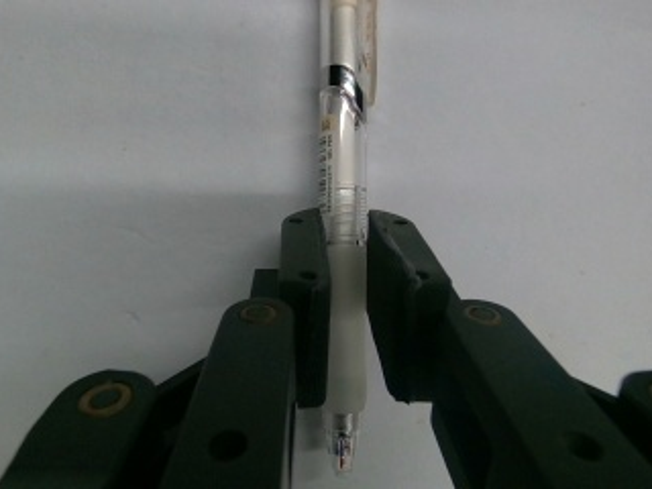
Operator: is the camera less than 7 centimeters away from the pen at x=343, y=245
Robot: No
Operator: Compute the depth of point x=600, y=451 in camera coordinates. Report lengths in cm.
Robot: 5.0 centimeters
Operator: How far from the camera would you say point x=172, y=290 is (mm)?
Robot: 104 millimeters
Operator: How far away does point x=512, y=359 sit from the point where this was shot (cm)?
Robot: 6.5 centimeters
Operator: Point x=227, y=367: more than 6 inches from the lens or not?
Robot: No
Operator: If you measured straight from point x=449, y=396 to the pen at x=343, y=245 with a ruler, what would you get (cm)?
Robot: 3.7 centimeters
